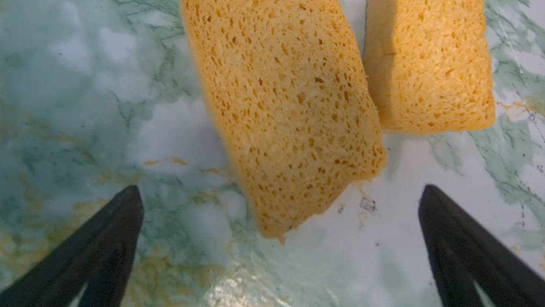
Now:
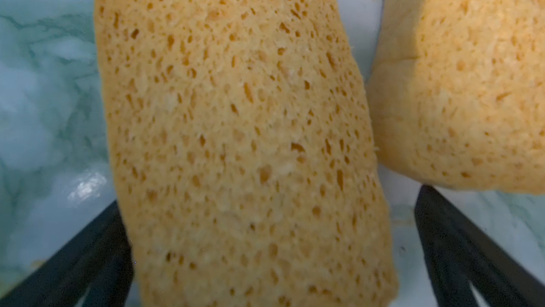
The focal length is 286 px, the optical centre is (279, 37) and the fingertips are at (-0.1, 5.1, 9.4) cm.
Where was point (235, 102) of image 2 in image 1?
[277, 56]
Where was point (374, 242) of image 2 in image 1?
[370, 131]
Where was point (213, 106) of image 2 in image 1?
[264, 60]
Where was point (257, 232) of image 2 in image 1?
[301, 132]
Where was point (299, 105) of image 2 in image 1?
[317, 54]
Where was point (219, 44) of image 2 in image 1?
[262, 21]
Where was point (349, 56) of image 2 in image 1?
[345, 21]
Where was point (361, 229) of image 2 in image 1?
[362, 124]
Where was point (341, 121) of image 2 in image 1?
[344, 62]
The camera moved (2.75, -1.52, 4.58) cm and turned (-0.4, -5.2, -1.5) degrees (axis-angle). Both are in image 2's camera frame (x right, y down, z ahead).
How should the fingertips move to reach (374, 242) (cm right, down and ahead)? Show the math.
Same point in image 1: (370, 131)
Lens distortion: small
Corrected for the turn = (370, 131) rotated by (0.4, 5.2, 1.5) degrees = (397, 135)
Parallax in y = 135 − 242 = -107 px
Pixels from centre = 135 − 37 = 98 px
Depth = (focal length × move down − pixels from centre × move ahead) / parallax = (286 × (-1.52) − 98 × 4.58) / (-107) = (-434.72 − 448.84) / (-107) = -883.56 / (-107) = 8.3 cm
Right of the camera ≈ 2.7 cm
Down from the camera ≈ 5.6 cm
Offset = (right, down, depth) − fingertips = (2.7, 5.6, 8.3) − (-0.1, 5.1, 9.4) = (2.8, 0.5, -1.1) cm
Would the fingertips close on that exact spot? maybe
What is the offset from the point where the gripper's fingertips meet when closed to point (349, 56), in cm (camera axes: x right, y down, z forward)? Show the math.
Same point in image 1: (345, 21)
Lens distortion: small, but non-square pixels can throw off triangulation
Depth by eye ≈ 8.4 cm
Right of the camera = (x − centre x) × depth / focal length = (349 − 279) × 8.4 / 286 = 2.1 cm
Down from the camera = (y − centre y) × depth / focal length = (56 − 37) × 8.4 / 286 = 0.6 cm
Offset = (right, down, depth) − fingertips = (2.1, 0.6, 8.4) − (-0.1, 5.1, 9.4) = (2.2, -4.5, -1.0) cm
Would the fingertips close on that exact spot? no
